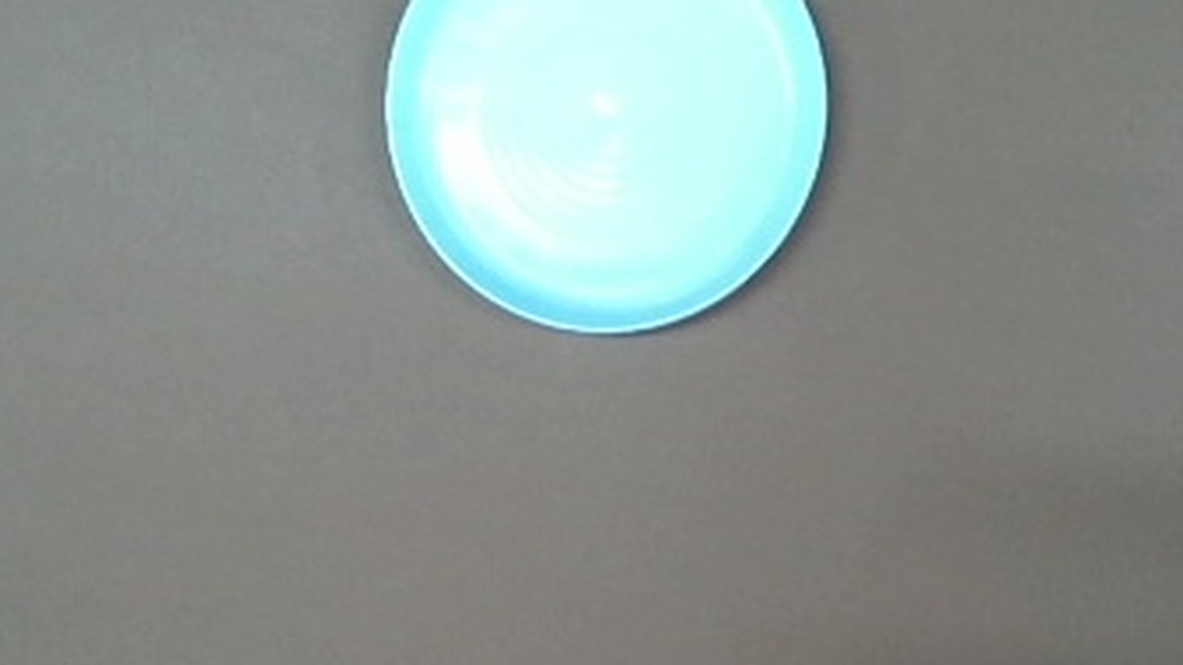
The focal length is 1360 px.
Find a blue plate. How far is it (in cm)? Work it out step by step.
Pixel: (607, 85)
Edges: (386, 105), (827, 105)
Apparent size = 827 - 386 = 441 px
True size ≈ 18.5 cm
Distance = focal length × true size / apparent size = 1360 × 18.5 / 441 = 57.1 cm
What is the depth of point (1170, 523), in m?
0.59
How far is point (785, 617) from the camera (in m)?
0.61
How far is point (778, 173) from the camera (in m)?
0.57
